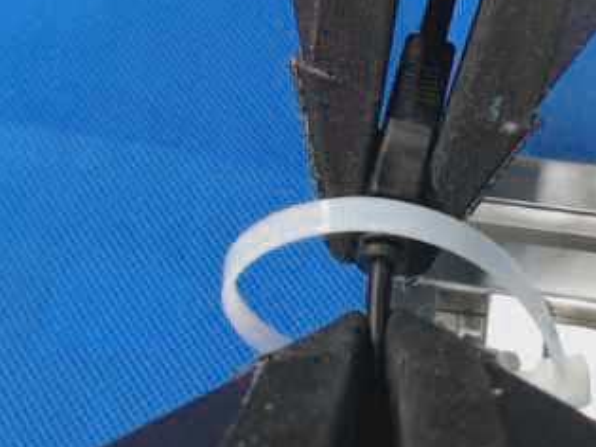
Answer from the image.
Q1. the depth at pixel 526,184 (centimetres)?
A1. Roughly 20.8 centimetres

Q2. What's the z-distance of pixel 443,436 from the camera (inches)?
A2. Roughly 4.2 inches

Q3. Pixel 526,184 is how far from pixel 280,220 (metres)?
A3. Roughly 0.074 metres

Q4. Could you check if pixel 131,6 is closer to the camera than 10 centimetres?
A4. Nope

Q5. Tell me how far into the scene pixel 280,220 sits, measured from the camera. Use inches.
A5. Roughly 5.8 inches

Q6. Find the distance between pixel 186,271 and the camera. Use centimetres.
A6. Roughly 23.2 centimetres

